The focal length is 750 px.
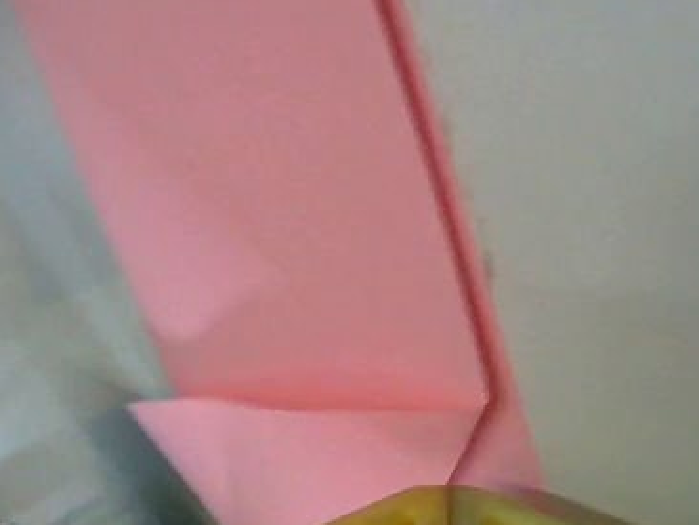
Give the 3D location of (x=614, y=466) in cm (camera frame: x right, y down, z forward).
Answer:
(2.9, 2.2, 7.9)

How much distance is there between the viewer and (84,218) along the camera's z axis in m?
0.181

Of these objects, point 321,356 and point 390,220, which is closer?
point 390,220

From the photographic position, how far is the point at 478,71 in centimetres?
7.5

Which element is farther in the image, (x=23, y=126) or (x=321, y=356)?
(x=23, y=126)

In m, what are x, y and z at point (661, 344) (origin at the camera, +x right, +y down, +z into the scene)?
(0.030, 0.008, 0.069)

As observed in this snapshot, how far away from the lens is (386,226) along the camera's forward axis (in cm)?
9.5

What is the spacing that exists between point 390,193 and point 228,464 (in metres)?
0.094

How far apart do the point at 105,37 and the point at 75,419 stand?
15.5 centimetres

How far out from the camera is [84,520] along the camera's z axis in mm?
303

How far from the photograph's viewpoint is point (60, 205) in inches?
7.53

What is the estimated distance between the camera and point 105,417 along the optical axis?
8.97 inches

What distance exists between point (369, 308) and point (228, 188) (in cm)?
3.4

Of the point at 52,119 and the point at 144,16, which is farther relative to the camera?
the point at 52,119

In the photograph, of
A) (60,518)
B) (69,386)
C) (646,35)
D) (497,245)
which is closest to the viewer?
(646,35)

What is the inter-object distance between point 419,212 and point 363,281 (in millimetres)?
17

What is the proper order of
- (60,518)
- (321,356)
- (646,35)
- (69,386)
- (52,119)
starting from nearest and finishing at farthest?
(646,35)
(321,356)
(52,119)
(69,386)
(60,518)

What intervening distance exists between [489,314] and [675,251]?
0.085ft

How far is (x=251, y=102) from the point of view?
109mm

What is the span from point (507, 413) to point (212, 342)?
75 mm

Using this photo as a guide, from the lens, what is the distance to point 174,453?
0.619ft

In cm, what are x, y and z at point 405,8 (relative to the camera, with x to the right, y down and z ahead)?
(0.6, -2.7, 8.0)

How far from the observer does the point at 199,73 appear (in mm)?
118
